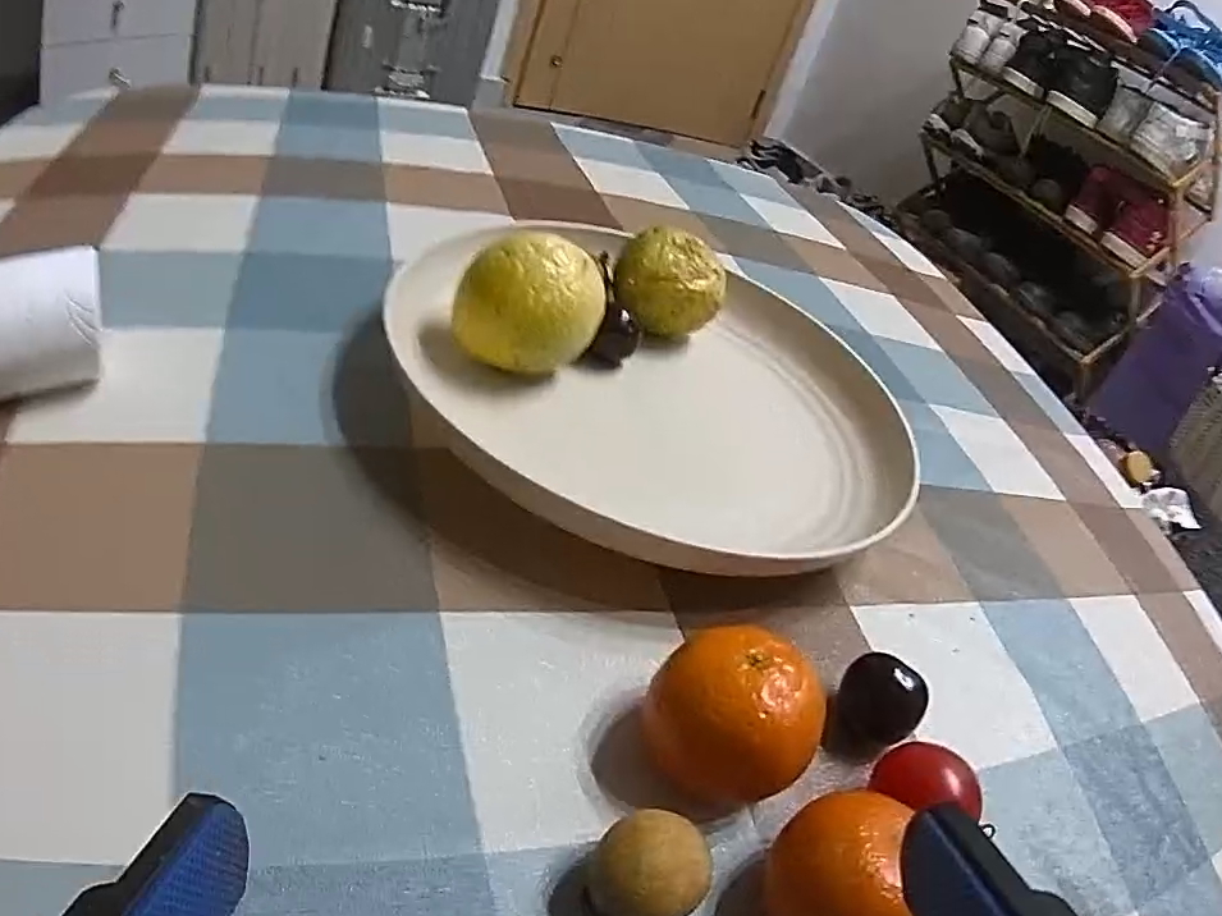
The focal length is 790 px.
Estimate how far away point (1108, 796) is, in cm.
22.0
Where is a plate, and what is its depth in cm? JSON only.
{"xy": [746, 444], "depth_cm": 28.6}
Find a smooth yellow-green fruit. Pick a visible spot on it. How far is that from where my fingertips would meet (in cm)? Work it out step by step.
Where the fingertips would meet: pixel (571, 779), depth ≈ 13.1 cm
Smooth yellow-green fruit: pixel (532, 301), depth ≈ 24.2 cm
Ahead = object depth - fingertip depth = 24.2 - 13.1 = 11.1 cm
Right of the fingertips ≈ -1.2 cm
Down from the fingertips ≈ -12.2 cm
Total distance = sqrt(ahead^2 + right^2 + down^2) = sqrt(11.1^2 + (-1.2)^2 + (-12.2)^2) = 16.5 cm
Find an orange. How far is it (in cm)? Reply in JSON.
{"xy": [732, 710], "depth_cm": 16.2}
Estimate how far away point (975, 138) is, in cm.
140.3
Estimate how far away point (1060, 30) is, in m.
1.13
